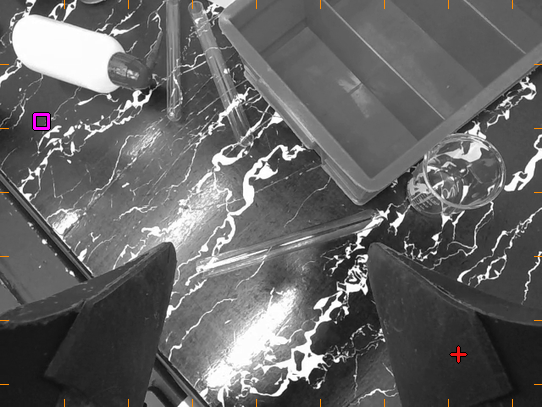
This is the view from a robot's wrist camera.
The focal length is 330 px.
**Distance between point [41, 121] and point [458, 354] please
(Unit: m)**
Approximately 0.462 m.

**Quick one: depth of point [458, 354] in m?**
Approximately 0.075 m.

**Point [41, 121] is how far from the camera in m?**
Approximately 0.385 m.

